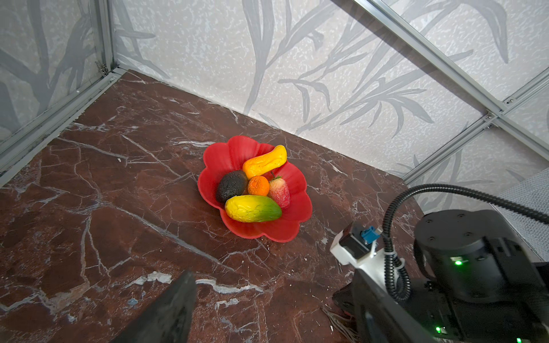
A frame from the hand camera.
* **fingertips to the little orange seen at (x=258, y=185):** 322 millimeters.
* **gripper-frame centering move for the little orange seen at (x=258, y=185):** Left by 28 millimeters, down by 124 millimeters.
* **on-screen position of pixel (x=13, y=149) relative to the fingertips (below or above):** Above.
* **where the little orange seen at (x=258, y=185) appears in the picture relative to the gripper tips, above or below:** Above.
